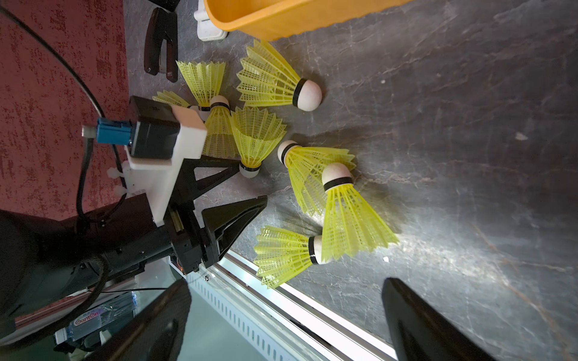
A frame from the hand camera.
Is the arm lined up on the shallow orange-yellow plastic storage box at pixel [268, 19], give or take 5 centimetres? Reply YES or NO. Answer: NO
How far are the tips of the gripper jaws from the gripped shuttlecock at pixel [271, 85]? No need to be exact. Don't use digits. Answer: seventeen centimetres
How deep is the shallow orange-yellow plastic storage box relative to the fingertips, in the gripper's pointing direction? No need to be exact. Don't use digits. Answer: fourteen centimetres
